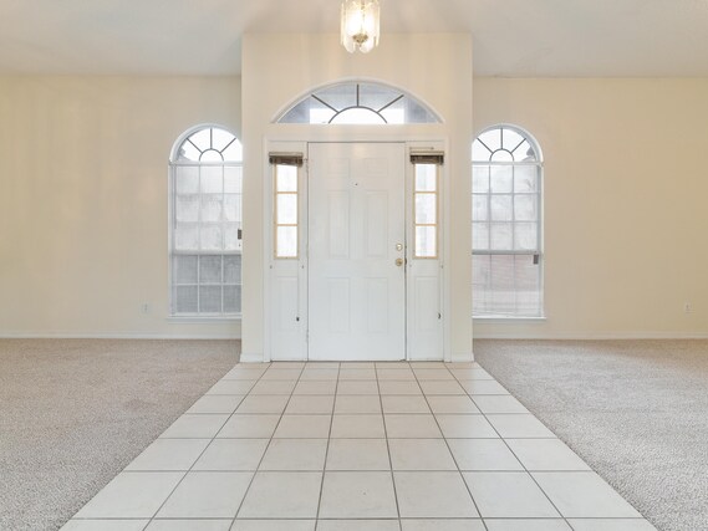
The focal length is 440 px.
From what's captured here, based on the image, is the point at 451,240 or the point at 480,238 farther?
the point at 480,238

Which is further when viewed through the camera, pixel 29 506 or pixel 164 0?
pixel 164 0

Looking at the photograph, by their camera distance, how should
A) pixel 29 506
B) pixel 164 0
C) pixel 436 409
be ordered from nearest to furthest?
pixel 29 506 < pixel 436 409 < pixel 164 0

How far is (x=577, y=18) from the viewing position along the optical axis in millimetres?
4009

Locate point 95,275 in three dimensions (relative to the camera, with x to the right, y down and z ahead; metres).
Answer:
(-3.13, 0.12, 5.36)

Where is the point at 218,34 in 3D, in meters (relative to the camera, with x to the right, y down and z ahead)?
(-1.32, -2.25, 4.29)

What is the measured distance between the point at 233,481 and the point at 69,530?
62 centimetres

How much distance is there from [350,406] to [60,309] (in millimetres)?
4277

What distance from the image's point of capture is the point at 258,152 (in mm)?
4257

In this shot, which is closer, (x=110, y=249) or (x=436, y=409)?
(x=436, y=409)

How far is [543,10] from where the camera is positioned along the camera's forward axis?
3882mm

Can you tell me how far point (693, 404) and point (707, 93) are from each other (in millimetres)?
4270

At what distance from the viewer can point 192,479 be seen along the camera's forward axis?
2007mm

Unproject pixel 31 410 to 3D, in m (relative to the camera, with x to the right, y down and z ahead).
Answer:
(-2.13, 0.96, 2.93)

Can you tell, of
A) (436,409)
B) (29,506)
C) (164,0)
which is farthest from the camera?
(164,0)

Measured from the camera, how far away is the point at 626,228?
529 cm

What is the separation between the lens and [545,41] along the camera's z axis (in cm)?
443

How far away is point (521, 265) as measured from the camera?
5423 mm

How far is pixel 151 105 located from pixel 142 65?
0.46m

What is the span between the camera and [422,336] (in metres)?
4.25

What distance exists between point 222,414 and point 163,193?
3.44 m

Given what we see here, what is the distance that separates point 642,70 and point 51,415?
657 cm

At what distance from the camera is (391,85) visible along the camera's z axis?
4.25 meters
